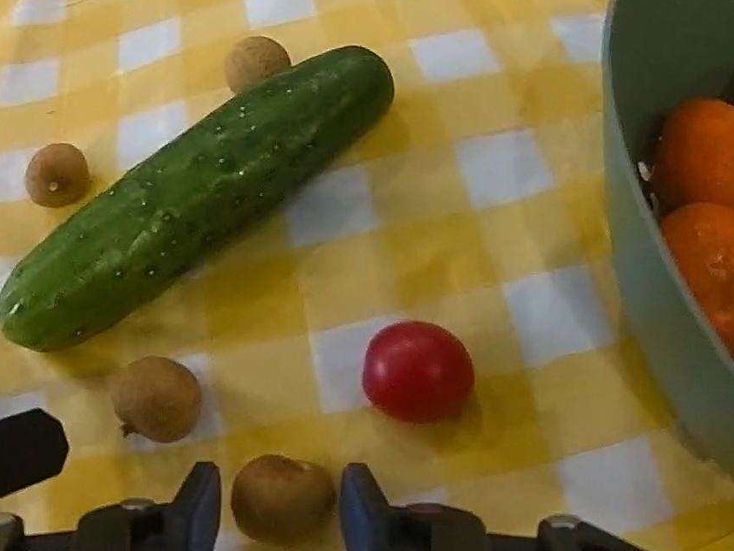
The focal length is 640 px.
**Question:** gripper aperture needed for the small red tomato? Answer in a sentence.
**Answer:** That'd be about 3.0cm.

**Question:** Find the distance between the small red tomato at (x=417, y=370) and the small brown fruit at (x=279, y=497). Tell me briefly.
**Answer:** Roughly 4.9cm.

